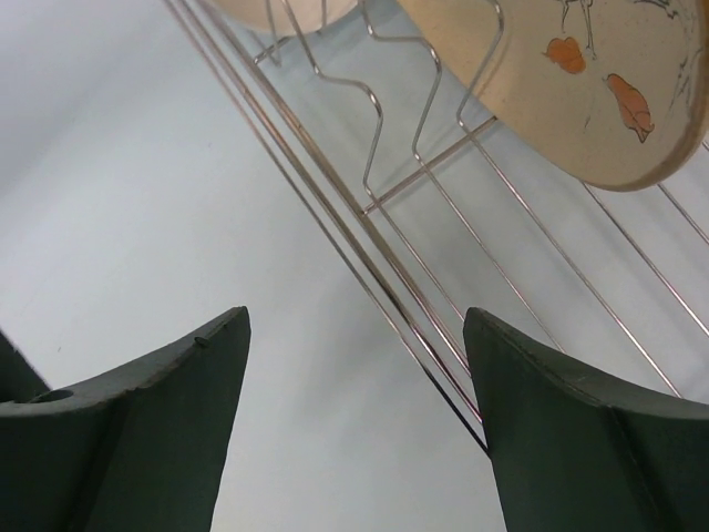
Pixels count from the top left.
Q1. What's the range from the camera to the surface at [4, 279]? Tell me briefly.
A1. Seen from the camera, the surface at [4, 279] lies at a depth of 277 mm.

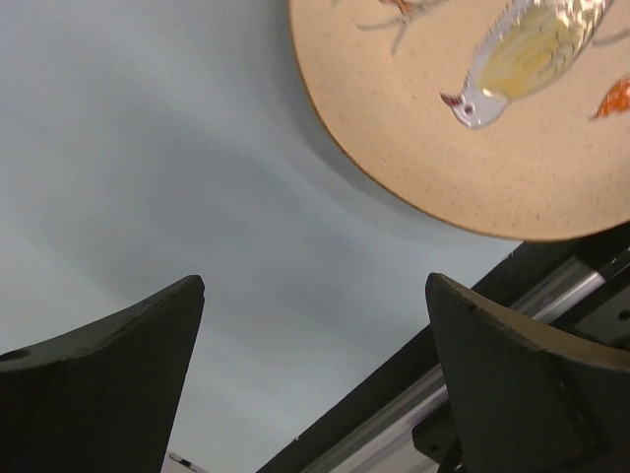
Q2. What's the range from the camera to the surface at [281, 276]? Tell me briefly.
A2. Seen from the camera, the surface at [281, 276] lies at a depth of 215 mm.

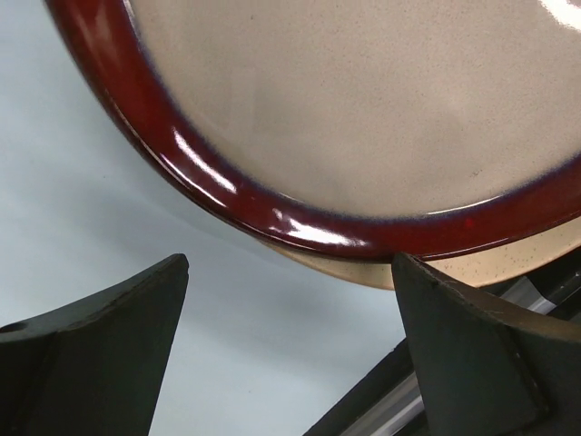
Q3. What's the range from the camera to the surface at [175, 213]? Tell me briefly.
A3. Seen from the camera, the surface at [175, 213] lies at a depth of 177 mm.

